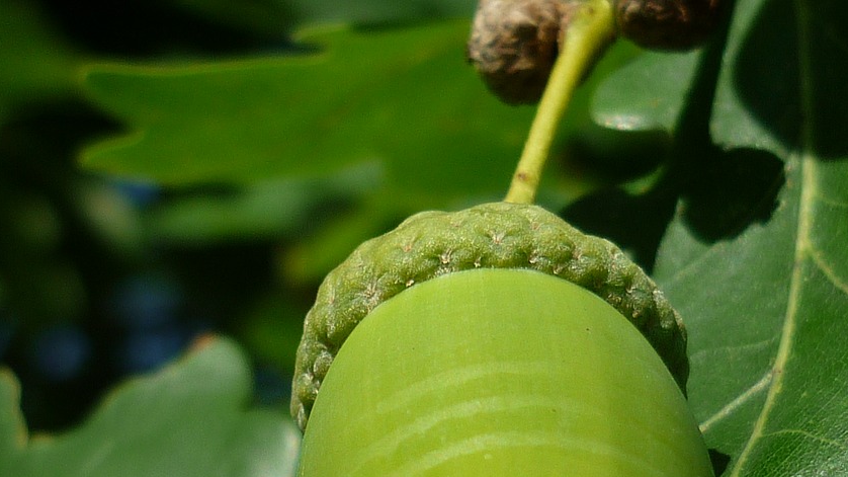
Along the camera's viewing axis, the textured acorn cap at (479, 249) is 77 millimeters out.
